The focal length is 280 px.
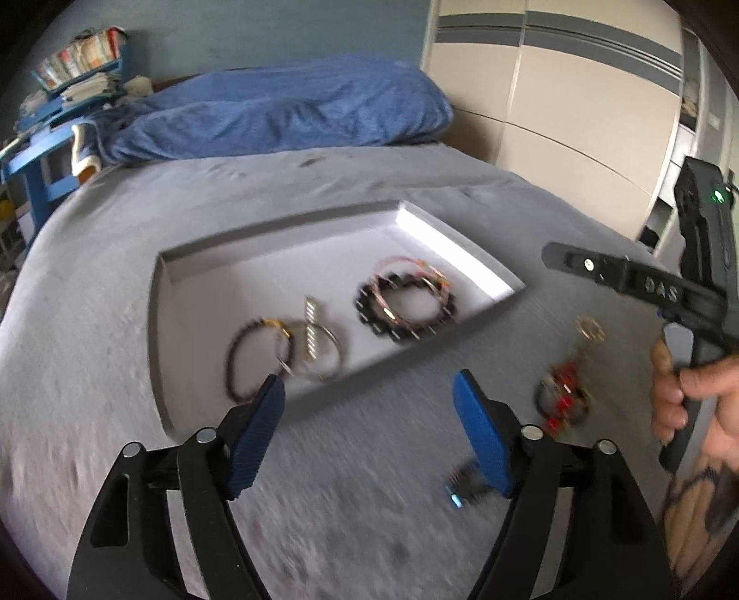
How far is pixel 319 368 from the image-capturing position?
18.7 centimetres

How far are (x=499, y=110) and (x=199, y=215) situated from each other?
1.600 m

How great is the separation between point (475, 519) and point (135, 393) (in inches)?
9.30

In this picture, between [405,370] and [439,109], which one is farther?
[439,109]

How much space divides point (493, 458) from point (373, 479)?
0.293 ft

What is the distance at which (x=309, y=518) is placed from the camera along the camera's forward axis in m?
0.114

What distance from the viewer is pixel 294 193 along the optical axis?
0.431 m

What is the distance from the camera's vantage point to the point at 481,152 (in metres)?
1.421

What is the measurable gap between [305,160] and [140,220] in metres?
0.408

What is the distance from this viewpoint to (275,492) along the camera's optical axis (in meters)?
0.122

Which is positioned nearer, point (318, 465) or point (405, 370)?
point (318, 465)

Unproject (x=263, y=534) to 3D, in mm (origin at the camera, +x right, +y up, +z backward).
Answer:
(-54, -117, -102)

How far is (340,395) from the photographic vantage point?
0.522 ft

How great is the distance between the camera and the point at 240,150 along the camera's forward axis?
725 mm

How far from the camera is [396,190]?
490 millimetres

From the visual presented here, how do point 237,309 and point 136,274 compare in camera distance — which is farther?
point 136,274

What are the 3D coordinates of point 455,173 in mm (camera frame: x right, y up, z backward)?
(224, 344, -665)

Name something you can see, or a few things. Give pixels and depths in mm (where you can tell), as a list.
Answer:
- pearl bar [310,337]: 206 mm
- small dark bead bracelet [238,360]
- shallow white tray [457,249]: 296 mm
- silver bangle [318,364]
- large black bead bracelet [407,318]
- blue blanket [277,115]: 737 mm
